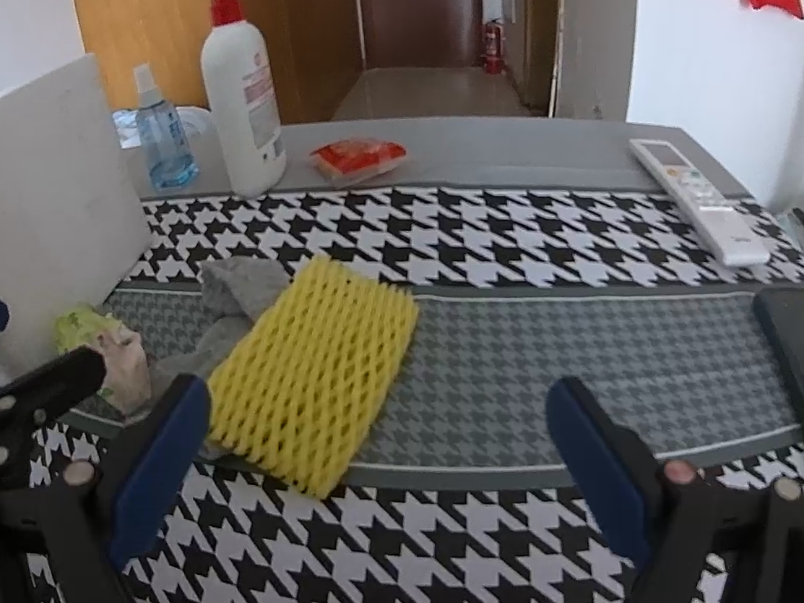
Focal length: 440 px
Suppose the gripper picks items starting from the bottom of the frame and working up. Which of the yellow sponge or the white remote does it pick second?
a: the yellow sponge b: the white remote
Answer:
b: the white remote
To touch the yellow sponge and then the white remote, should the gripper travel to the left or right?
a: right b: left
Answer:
a: right
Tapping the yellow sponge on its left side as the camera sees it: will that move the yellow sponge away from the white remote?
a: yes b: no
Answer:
b: no
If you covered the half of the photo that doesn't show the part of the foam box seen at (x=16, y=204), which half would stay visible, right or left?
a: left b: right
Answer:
a: left
